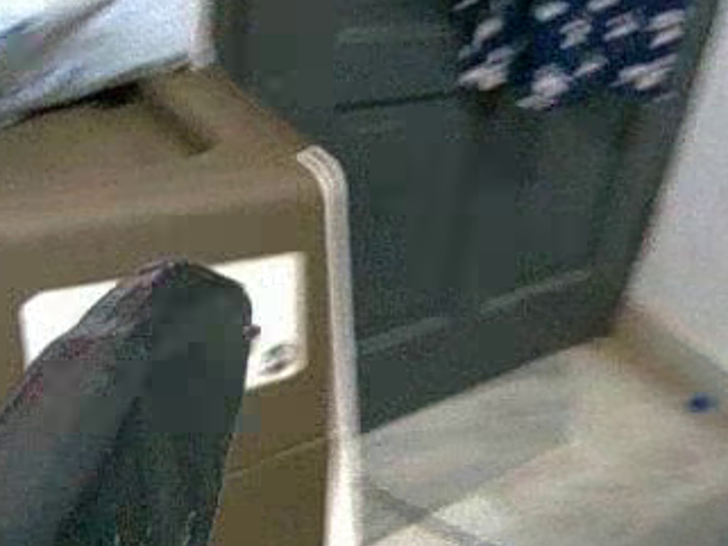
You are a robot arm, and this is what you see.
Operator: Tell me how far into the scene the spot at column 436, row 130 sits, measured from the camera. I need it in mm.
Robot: Approx. 1046 millimetres
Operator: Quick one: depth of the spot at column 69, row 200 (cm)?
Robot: Approx. 31 centimetres
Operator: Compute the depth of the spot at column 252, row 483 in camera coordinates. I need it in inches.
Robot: Approx. 14 inches
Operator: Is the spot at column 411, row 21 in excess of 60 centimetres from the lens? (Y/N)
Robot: Y
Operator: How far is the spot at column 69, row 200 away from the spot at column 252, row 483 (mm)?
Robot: Approx. 126 millimetres
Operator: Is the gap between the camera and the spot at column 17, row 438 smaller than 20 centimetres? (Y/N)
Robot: Y
